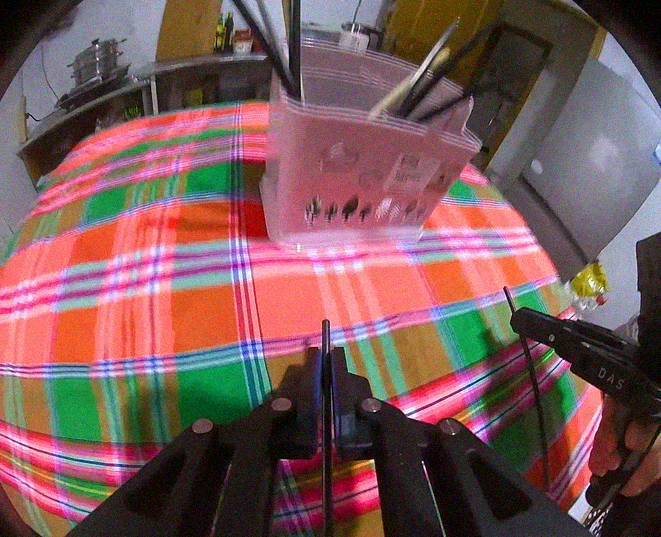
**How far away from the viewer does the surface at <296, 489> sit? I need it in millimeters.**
The surface at <296, 489> sits about 106 millimeters away.

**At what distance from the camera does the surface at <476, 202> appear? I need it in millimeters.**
Roughly 294 millimeters from the viewpoint.

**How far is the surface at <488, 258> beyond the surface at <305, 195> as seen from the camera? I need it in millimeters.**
Depth difference is 83 millimeters.

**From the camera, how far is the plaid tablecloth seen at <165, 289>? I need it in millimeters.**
Somewhere near 146 millimeters.

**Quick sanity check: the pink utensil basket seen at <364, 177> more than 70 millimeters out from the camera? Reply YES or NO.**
YES

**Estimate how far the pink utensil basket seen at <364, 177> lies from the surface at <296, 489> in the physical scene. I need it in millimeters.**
Around 191 millimeters.

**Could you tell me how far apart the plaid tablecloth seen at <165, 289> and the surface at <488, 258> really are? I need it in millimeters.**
Around 303 millimeters.

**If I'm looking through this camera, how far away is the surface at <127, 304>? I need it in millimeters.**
That's 133 millimeters.

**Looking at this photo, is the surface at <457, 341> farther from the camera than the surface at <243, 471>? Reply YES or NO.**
YES

